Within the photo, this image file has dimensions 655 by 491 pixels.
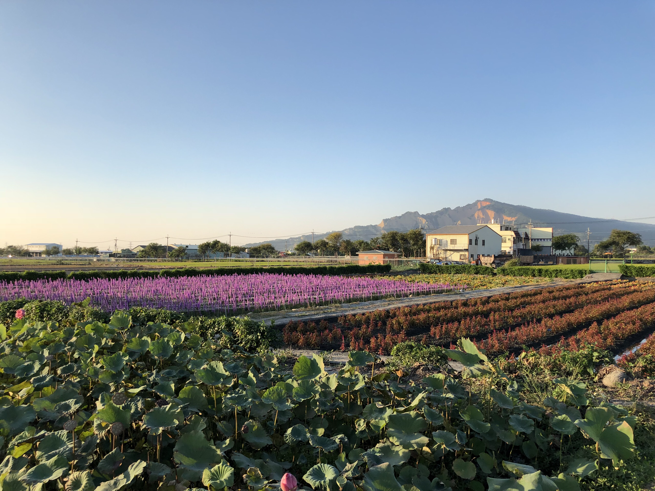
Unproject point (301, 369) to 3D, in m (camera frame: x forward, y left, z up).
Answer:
(3.23, 0.22, -1.08)

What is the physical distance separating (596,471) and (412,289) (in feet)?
55.7

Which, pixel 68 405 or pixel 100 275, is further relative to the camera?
pixel 100 275

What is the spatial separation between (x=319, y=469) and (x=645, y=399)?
4.90 meters

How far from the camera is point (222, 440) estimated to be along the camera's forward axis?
2.92 meters

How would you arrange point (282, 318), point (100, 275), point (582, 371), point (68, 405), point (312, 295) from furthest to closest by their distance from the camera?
point (100, 275)
point (312, 295)
point (282, 318)
point (582, 371)
point (68, 405)

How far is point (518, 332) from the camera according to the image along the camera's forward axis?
916cm

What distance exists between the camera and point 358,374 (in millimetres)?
3598

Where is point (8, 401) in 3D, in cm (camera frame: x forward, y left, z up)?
(295, 253, -124)

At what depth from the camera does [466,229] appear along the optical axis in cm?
6047

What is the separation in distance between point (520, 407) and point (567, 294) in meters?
16.7

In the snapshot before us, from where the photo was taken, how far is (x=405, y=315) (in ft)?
38.3

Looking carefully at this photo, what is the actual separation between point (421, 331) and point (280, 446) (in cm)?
814

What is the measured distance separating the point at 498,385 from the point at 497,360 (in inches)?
13.9

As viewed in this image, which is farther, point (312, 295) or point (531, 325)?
point (312, 295)

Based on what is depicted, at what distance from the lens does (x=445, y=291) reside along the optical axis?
67.4 ft

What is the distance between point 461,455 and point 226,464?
187cm

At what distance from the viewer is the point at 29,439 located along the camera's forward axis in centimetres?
257

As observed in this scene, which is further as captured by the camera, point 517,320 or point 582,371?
point 517,320

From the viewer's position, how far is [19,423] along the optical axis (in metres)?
2.59

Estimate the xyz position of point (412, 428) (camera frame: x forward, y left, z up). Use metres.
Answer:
(2.65, -0.60, -1.31)

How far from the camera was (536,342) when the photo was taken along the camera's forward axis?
9.23 m

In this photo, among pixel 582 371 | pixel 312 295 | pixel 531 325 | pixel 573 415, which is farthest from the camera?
pixel 312 295
